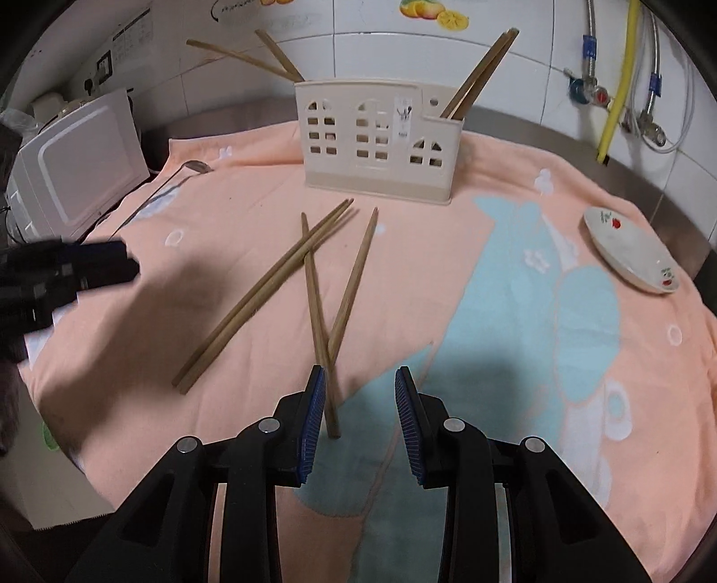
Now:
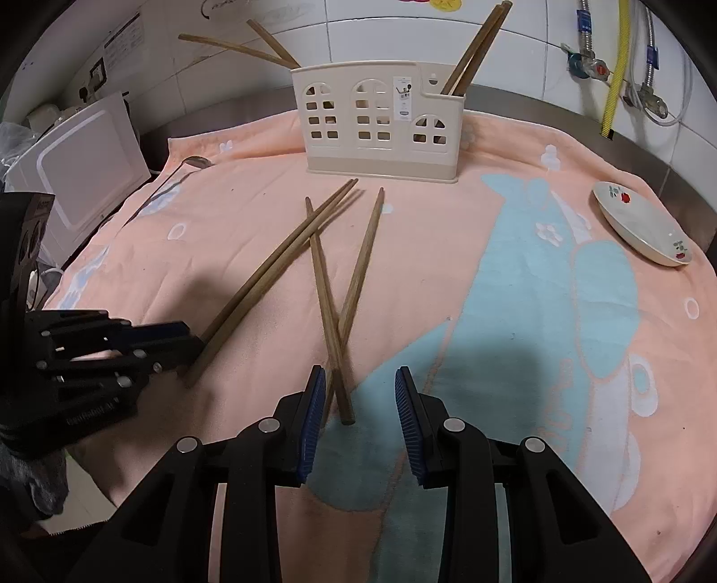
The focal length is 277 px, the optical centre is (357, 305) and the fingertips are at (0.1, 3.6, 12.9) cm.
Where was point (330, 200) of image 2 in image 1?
[325, 219]
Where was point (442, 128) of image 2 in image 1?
[439, 151]
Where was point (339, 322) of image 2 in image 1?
[329, 342]
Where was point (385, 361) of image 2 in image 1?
[370, 381]
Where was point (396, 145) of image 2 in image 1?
[392, 166]
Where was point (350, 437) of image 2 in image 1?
[335, 450]
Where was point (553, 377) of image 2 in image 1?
[527, 401]
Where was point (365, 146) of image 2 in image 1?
[362, 165]
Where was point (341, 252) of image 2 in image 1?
[333, 271]
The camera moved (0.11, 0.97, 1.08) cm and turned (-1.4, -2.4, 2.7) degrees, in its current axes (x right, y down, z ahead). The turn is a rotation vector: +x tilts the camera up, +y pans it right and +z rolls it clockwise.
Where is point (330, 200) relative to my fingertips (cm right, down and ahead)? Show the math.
Match in image 1: (325, 219)
Lens distortion: too large to triangulate
Estimated depth ≈ 25.4 cm
Right of the camera ≈ -2.6 cm
Down from the camera ≈ -10.2 cm
From the fingertips = (right, down, depth) − fingertips = (-2.6, -10.2, 25.4) − (0.1, 3.6, 12.9) = (-2.7, -13.8, 12.5) cm
Would the fingertips close on that exact spot? no
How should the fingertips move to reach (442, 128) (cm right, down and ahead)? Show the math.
Match in image 1: (439, 151)
Lens distortion: too large to triangulate
Estimated depth ≈ 24.1 cm
Right of the camera ≈ 9.1 cm
Down from the camera ≈ -18.8 cm
From the fingertips = (right, down, depth) − fingertips = (9.1, -18.8, 24.1) − (0.1, 3.6, 12.9) = (9.0, -22.4, 11.2) cm
Would the fingertips close on that exact spot? no
